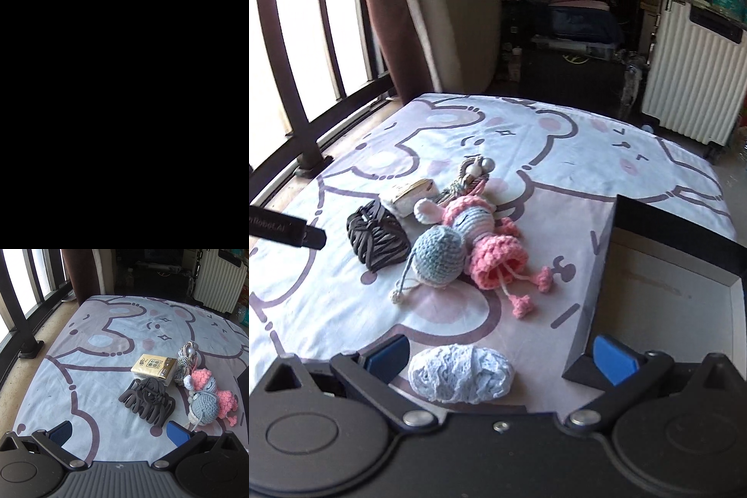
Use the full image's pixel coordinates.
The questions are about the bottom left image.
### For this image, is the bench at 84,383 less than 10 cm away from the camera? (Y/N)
N

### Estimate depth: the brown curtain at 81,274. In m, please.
About 0.416 m.

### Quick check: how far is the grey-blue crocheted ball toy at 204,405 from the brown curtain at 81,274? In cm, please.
Straight line: 55.0 cm.

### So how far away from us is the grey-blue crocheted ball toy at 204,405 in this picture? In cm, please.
Roughly 19.2 cm.

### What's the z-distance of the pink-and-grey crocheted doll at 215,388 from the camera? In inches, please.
It's 8.7 in away.

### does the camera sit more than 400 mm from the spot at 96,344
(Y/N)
N

